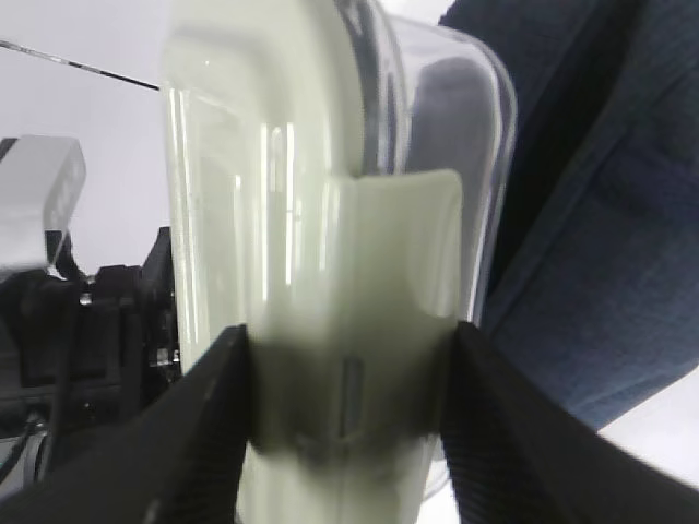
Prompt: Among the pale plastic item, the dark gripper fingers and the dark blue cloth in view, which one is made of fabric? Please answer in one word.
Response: Cloth

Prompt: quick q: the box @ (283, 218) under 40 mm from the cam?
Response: No.

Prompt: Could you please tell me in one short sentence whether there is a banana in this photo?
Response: No, there is no banana in this photo.

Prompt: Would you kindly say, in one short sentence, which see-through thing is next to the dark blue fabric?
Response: A clear plastic container is next to the dark blue fabric.

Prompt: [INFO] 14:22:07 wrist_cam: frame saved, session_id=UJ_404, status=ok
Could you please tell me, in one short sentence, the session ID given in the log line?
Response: The session ID is UJ_404.

